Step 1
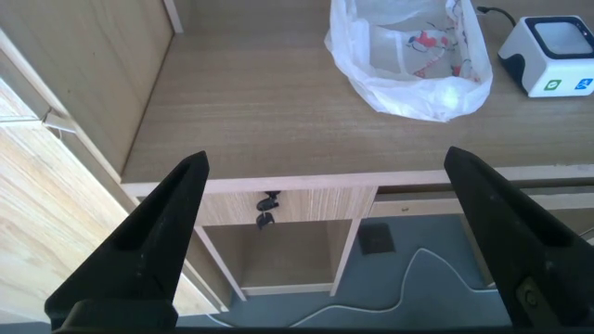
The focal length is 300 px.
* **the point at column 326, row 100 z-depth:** 44 cm
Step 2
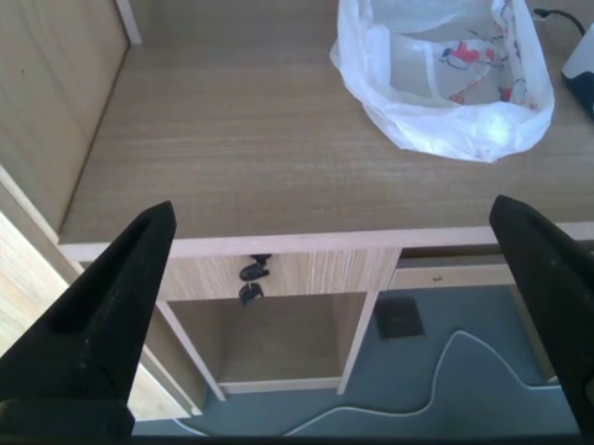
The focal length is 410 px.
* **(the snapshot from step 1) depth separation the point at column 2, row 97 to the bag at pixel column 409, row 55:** 26 cm
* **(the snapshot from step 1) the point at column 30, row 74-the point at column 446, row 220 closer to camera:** the point at column 30, row 74
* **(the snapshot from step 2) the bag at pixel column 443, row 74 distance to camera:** 50 cm
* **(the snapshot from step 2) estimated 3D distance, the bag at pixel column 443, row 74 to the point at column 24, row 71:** 44 cm
